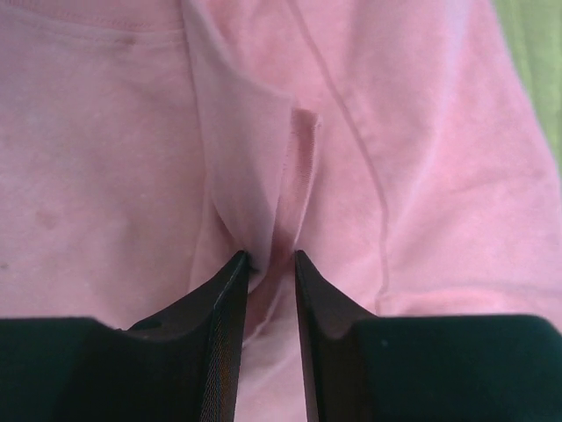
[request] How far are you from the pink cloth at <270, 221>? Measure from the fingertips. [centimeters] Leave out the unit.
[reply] 1.6
